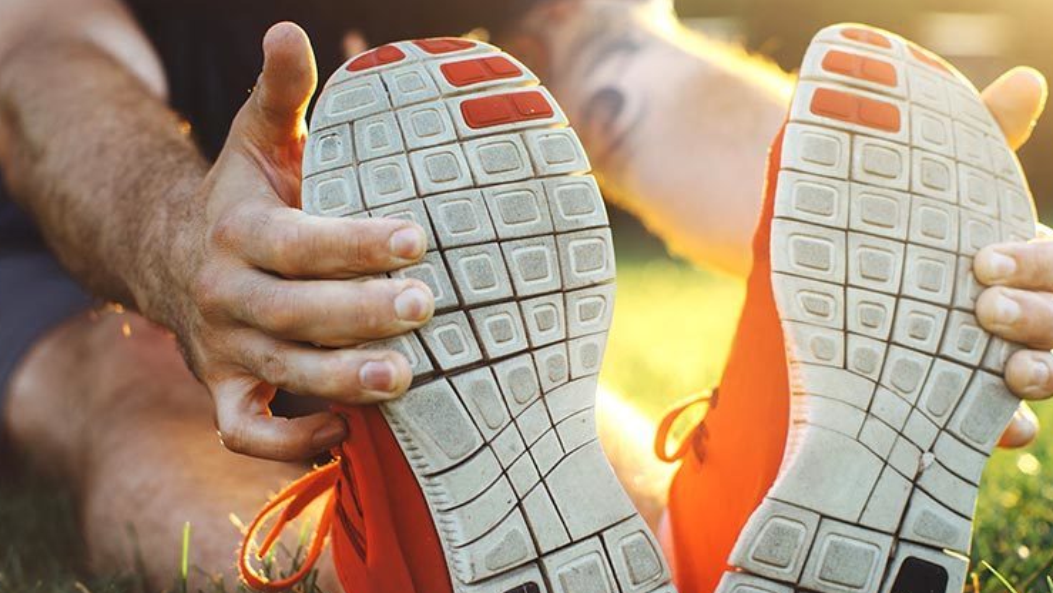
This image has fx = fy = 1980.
1. Please give distance of the orange shoelace at 285,518 from the orange running shoe at 852,385.
Approx. 10.3 inches
